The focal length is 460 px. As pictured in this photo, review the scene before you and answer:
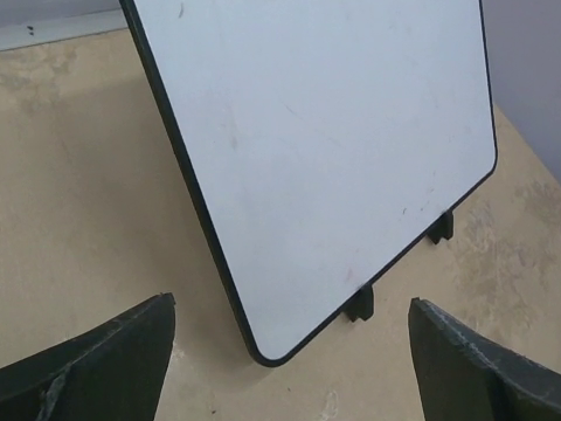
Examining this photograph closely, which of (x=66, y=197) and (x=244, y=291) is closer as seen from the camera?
(x=244, y=291)

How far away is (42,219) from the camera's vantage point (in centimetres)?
32.5

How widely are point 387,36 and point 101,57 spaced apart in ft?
0.80

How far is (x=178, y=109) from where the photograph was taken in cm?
25.3

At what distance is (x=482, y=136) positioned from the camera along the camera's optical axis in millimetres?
516

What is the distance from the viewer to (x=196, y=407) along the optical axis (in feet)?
1.01

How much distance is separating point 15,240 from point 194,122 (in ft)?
0.50

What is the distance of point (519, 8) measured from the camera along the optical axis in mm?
648

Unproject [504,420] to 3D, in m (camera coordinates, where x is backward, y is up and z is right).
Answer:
(-0.077, -0.038, 0.040)

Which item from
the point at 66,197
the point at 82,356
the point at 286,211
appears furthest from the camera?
the point at 66,197

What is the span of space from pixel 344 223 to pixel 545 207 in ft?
1.38

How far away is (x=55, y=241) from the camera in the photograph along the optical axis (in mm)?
321

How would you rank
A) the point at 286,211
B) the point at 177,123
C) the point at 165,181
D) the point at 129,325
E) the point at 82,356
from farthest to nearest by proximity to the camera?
1. the point at 165,181
2. the point at 286,211
3. the point at 177,123
4. the point at 129,325
5. the point at 82,356

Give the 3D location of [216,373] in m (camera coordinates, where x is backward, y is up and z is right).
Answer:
(-0.324, -0.117, -0.045)

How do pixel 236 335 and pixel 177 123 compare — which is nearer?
pixel 177 123

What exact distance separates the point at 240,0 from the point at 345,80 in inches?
4.09

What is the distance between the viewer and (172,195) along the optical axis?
0.38 metres

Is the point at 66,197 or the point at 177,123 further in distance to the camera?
the point at 66,197

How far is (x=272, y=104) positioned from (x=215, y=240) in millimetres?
95

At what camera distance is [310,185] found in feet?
1.07

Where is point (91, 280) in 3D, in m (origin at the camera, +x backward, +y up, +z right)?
(-0.319, -0.048, -0.129)

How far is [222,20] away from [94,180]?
0.529 feet

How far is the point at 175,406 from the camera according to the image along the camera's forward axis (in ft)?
0.99
